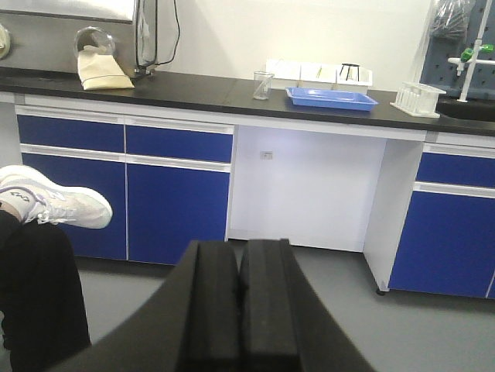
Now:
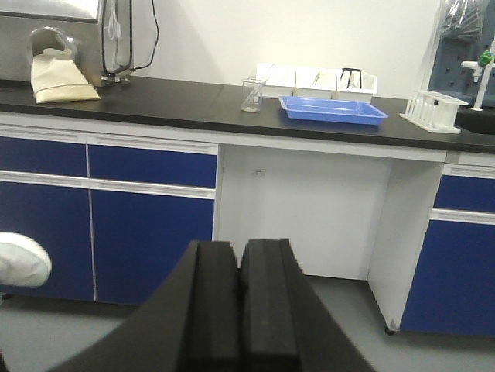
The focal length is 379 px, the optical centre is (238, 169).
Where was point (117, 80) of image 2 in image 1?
[147, 72]
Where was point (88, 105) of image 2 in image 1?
[125, 92]
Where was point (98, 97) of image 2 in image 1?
[133, 86]
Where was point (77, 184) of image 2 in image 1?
[116, 159]
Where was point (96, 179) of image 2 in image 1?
[131, 154]
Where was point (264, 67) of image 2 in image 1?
[272, 63]
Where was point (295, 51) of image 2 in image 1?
[301, 48]
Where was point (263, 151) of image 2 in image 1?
[271, 136]
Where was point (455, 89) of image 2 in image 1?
[443, 83]
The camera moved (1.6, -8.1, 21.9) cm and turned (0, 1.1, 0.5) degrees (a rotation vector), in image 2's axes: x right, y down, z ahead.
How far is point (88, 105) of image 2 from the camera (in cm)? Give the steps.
Same point in image 1: (125, 92)
Lens distortion: small
Without the rotation = (125, 92) rotated by (0, -1.1, -0.5) degrees = (116, 93)
Shift in x = 116 - 88 = 28 px
Pixels from centre = 116 - 238 = -122 px
Depth = (focal length * move right - pixels from centre * move ahead) / shift = (379 * 1.6 - (-122) * 21.9) / 28 = (606.4 - (-2671.8)) / 28 = 3278.2 / 28 = 117.1 cm
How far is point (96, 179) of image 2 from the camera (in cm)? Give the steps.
Same point in image 1: (131, 154)
Lens distortion: small
Without the rotation = (131, 154) rotated by (0, -1.1, -0.5) degrees = (123, 155)
Shift in x = 123 - 96 = 27 px
Pixels from centre = 123 - 238 = -115 px
Depth = (focal length * move right - pixels from centre * move ahead) / shift = (379 * 1.6 - (-115) * 21.9) / 27 = (606.4 - (-2518.5)) / 27 = 3124.9 / 27 = 115.7 cm
